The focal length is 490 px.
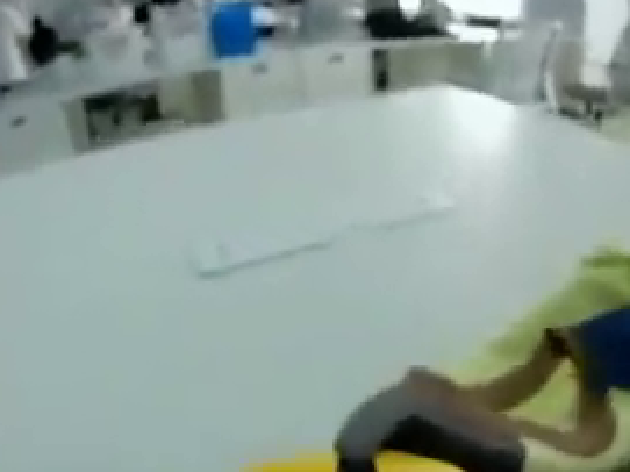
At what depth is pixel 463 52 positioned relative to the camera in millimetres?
2842

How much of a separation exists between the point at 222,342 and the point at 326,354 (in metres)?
0.08

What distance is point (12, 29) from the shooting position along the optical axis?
3.10 meters

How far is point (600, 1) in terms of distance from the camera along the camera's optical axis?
11.014ft

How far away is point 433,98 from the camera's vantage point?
42.33 inches

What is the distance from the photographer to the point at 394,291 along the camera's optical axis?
0.41 meters

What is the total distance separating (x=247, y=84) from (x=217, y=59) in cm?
21.5

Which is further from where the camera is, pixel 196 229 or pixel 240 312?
pixel 196 229

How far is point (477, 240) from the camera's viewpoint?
1.565 ft

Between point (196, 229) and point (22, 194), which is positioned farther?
point (22, 194)

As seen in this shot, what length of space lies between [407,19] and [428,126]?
215.0 centimetres

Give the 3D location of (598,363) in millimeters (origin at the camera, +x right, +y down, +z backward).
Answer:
(150, 69, -226)

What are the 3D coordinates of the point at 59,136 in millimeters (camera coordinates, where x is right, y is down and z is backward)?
(-1127, -436, -1931)

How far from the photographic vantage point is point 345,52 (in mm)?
2359

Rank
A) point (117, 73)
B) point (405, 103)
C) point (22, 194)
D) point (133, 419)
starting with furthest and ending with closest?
1. point (117, 73)
2. point (405, 103)
3. point (22, 194)
4. point (133, 419)

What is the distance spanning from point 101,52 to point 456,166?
1.84m

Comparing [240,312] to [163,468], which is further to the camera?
[240,312]

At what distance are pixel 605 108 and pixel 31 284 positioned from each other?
3533mm

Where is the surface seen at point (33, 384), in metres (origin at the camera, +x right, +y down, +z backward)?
(-0.226, 0.116, -0.334)

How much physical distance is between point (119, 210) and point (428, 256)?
42.0 cm

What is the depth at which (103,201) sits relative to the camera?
678 millimetres

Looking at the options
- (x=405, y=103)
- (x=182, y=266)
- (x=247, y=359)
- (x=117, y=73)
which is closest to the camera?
(x=247, y=359)

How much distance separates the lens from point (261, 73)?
2212mm
